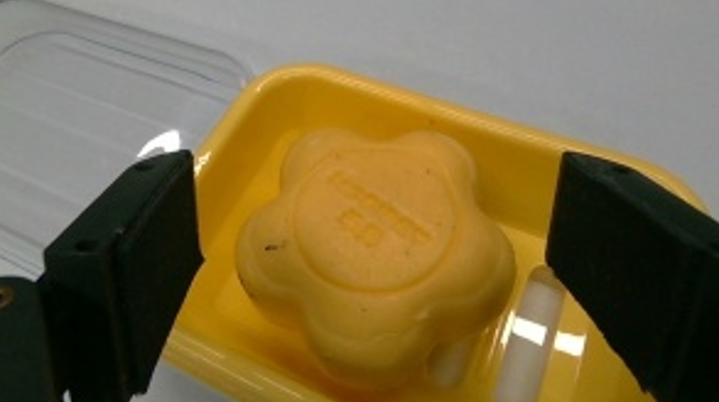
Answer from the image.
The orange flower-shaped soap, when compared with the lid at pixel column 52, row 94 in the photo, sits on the right.
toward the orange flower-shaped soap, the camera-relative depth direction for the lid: closer
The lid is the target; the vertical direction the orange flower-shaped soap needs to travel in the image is up.
